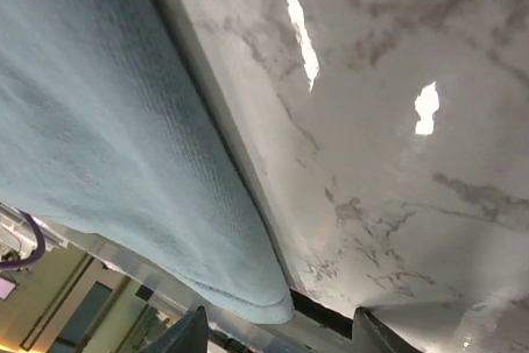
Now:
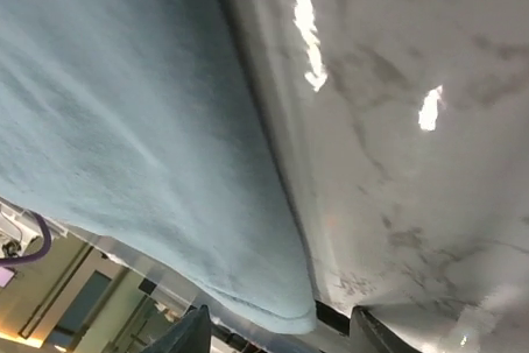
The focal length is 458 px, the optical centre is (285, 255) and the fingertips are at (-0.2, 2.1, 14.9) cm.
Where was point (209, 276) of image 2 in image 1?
[185, 266]
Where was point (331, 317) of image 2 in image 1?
[313, 310]
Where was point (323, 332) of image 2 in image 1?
[305, 326]
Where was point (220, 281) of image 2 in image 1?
[196, 270]
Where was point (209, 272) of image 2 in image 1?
[184, 261]
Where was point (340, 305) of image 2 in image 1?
[315, 293]
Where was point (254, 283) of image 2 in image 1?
[226, 271]
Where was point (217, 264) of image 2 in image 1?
[190, 253]
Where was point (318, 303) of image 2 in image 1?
[294, 292]
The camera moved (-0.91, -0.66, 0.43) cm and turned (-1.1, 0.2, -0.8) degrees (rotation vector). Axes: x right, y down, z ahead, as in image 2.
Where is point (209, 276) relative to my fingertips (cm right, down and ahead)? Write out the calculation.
Same point in image 1: (185, 266)
Lens distortion: small
With the camera's turn undone = (185, 266) rotated by (1.1, -0.2, 0.8) degrees = (183, 256)
Shift in x = 183 − 209 = -26 px
Pixels from centre = 183 − 285 = -102 px
Depth = (focal length × move right − pixels from centre × move ahead) / shift = (458 × (-0.91) − (-102) × 0.43) / (-26) = (-416.78 − (-43.86)) / (-26) = -372.92 / (-26) = 14.3 cm
Right of the camera = (x − centre x) × depth / focal length = (209 − 285) × 14.3 / 458 = -2.4 cm
Down from the camera = (y − centre y) × depth / focal length = (276 − 255) × 14.3 / 458 = 0.7 cm
From the fingertips = (right, down, depth) − fingertips = (-2.4, 0.7, 14.3) − (-0.2, 2.1, 14.9) = (-2.2, -1.4, -0.6) cm
Between the fingers? maybe
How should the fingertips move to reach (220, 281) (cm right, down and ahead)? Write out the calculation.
Same point in image 1: (196, 270)
Lens distortion: small
With the camera's turn undone = (196, 270) rotated by (1.1, -0.2, 0.8) degrees = (194, 260)
Shift in x = 194 − 220 = -26 px
Pixels from centre = 194 − 285 = -91 px
Depth = (focal length × move right − pixels from centre × move ahead) / shift = (458 × (-0.91) − (-91) × 0.43) / (-26) = (-416.78 − (-39.13)) / (-26) = -377.65 / (-26) = 14.5 cm
Right of the camera = (x − centre x) × depth / focal length = (220 − 285) × 14.5 / 458 = -2.1 cm
Down from the camera = (y − centre y) × depth / focal length = (281 − 255) × 14.5 / 458 = 0.8 cm
From the fingertips = (right, down, depth) − fingertips = (-2.1, 0.8, 14.5) − (-0.2, 2.1, 14.9) = (-1.9, -1.3, -0.4) cm
Between the fingers? maybe
